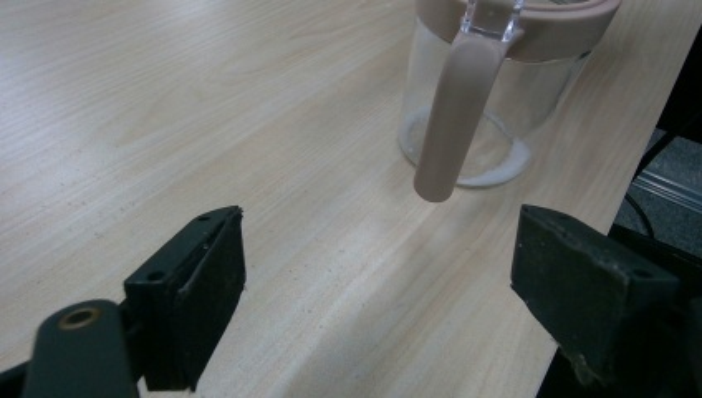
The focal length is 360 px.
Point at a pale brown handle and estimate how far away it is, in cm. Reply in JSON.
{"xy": [476, 57], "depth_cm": 11.8}
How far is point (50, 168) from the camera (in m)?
0.197
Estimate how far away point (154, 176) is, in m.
0.196
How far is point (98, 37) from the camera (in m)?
0.289
